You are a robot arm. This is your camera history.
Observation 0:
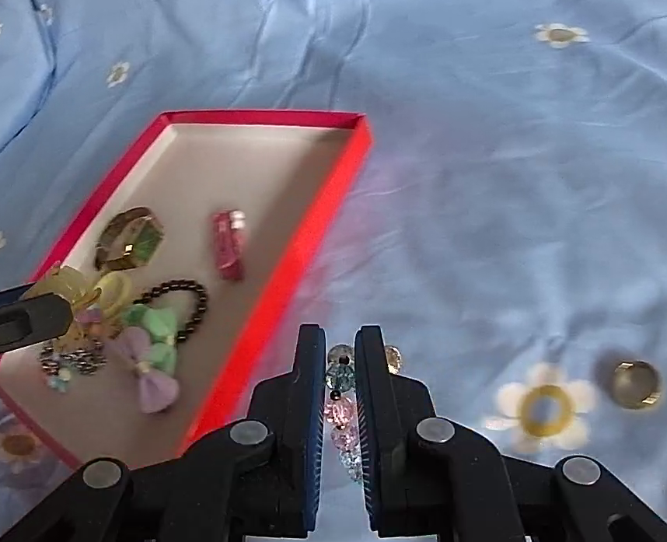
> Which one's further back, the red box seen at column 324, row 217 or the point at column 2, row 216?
the point at column 2, row 216
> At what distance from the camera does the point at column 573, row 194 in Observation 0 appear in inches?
9.8 inches
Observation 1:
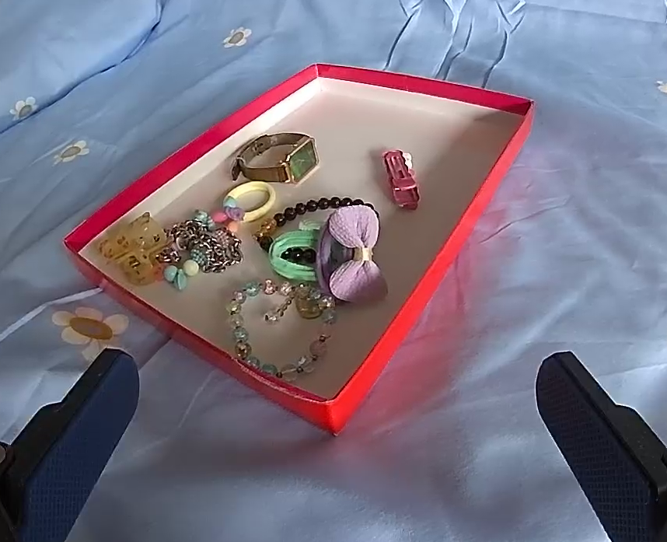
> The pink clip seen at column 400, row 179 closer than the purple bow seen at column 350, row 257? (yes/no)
no
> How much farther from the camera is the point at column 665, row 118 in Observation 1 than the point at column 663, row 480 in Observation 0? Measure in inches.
6.9 inches
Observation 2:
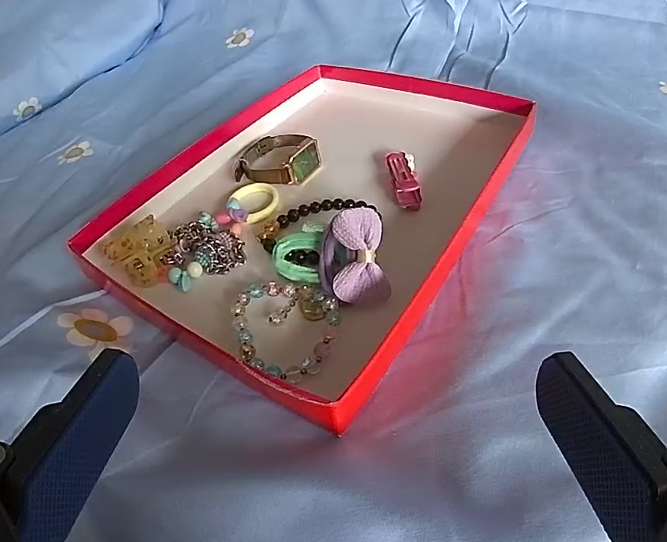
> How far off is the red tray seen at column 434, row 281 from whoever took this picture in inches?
8.8 inches
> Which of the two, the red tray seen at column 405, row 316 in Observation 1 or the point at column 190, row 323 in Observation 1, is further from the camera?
the point at column 190, row 323 in Observation 1
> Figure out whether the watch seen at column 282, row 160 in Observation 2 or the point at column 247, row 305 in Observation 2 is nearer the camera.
the point at column 247, row 305 in Observation 2
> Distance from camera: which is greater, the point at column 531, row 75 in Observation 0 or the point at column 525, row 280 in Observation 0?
the point at column 531, row 75 in Observation 0
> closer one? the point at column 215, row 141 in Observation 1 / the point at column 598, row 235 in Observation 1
the point at column 598, row 235 in Observation 1
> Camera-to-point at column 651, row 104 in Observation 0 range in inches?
10.1 inches
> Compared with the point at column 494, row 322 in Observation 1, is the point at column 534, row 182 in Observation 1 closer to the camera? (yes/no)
no
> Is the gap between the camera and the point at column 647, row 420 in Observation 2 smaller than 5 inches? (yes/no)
no
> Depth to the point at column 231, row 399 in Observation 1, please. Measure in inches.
8.2 inches
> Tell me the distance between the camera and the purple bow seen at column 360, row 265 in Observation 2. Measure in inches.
9.3 inches
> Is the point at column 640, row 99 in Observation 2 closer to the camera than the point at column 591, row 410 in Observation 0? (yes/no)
no
